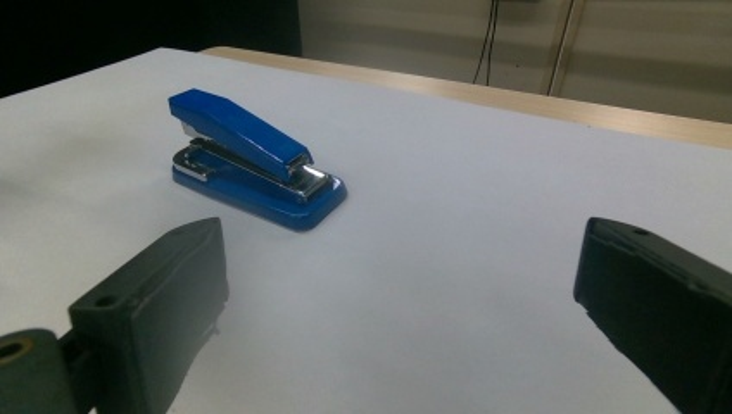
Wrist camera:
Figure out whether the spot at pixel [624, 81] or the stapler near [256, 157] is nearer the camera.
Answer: Closer: the stapler near [256, 157]
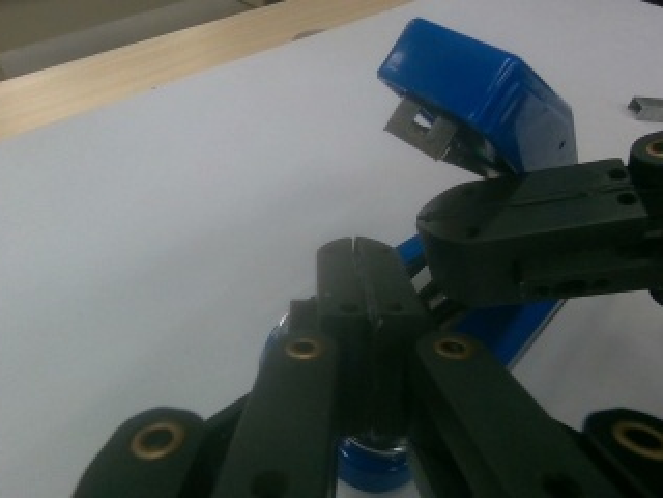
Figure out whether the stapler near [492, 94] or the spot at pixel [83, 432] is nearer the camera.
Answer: Closer: the stapler near [492, 94]
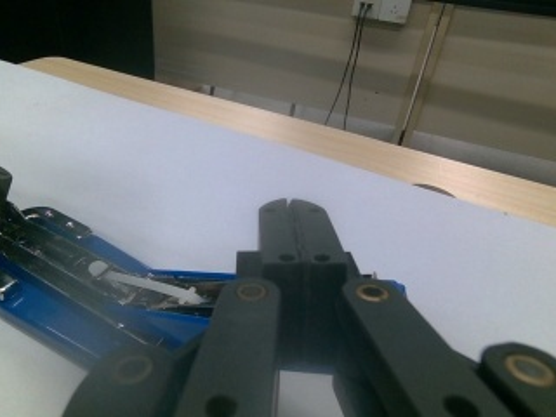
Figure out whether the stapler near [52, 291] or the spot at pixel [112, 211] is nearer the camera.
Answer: Closer: the stapler near [52, 291]
